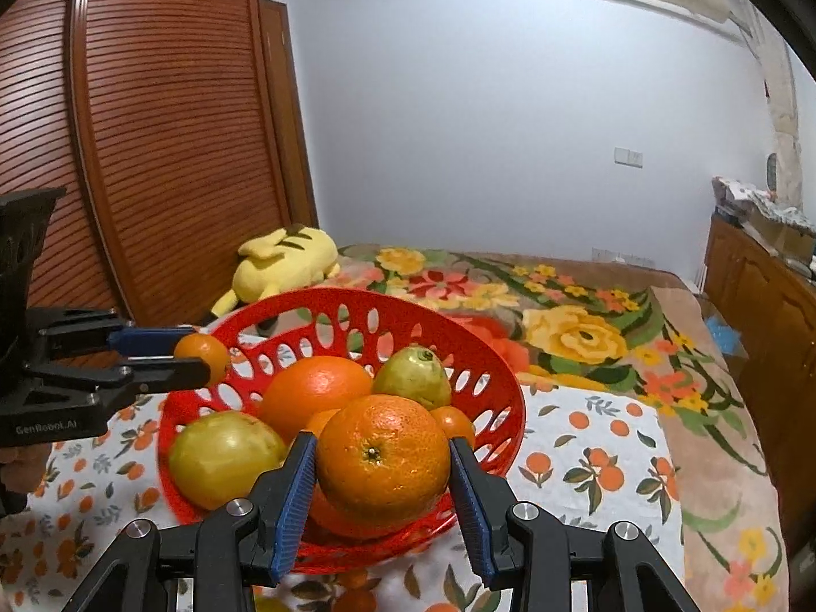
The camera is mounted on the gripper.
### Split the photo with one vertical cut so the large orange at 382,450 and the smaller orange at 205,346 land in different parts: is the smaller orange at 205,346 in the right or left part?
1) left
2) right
1

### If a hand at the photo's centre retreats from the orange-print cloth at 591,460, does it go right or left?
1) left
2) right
1

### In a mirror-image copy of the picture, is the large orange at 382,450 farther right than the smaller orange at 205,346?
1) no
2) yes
1

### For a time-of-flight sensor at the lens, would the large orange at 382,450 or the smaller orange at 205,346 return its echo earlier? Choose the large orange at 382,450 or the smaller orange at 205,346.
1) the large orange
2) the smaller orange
1

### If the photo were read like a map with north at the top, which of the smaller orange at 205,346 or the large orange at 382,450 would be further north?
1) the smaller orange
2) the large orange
1

